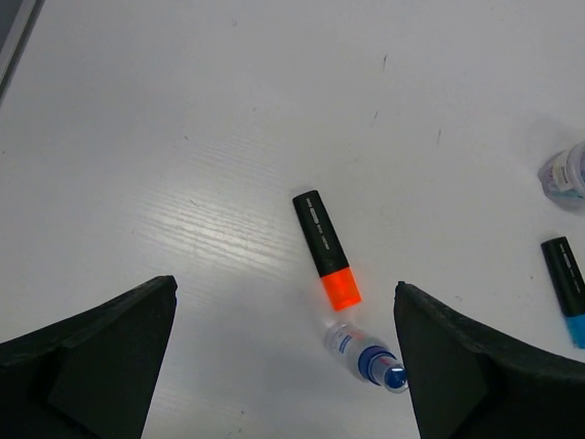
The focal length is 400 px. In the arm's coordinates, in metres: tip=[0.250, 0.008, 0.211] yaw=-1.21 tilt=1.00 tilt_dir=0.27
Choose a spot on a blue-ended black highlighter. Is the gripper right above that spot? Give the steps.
Blue-ended black highlighter: pixel (578, 309)
Going straight down, the gripper lands at: (257, 288)
Error right in the image ~ 0.293 m
Error up in the image ~ -0.017 m
Image right, in the arm's axes = (cos(yaw), sin(yaw)) = (cos(-1.21), sin(-1.21)) = (0.353, -0.936)
Image up, in the arm's axes = (-sin(yaw), cos(yaw)) = (0.936, 0.353)
Move = error right * image right + error up * image up = 0.293 * (0.353, -0.936) + (-0.017) * (0.936, 0.353) = (0.088, -0.280) m
New position = tip + move = (0.250, 0.008) + (0.088, -0.280) = (0.338, -0.272) m
Distance to move = sqrt(0.088**2 + (-0.280)**2) = 0.294 m
Lined up (within 0.02 m)? 0.294 >= 0.02, so no
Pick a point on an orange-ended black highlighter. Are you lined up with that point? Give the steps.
Orange-ended black highlighter: pixel (329, 257)
Going straight down, the gripper lands at: (257, 288)
Error right in the image ~ 0.059 m
Error up in the image ~ 0.026 m
Image right, in the arm's axes = (cos(yaw), sin(yaw)) = (cos(-1.21), sin(-1.21)) = (0.353, -0.936)
Image up, in the arm's axes = (-sin(yaw), cos(yaw)) = (0.936, 0.353)
Move = error right * image right + error up * image up = 0.059 * (0.353, -0.936) + 0.026 * (0.936, 0.353) = (0.045, -0.046) m
New position = tip + move = (0.250, 0.008) + (0.045, -0.046) = (0.295, -0.038) m
Distance to move = sqrt(0.045**2 + (-0.046)**2) = 0.064 m
Lined up (within 0.02 m)? 0.064 >= 0.02, so no
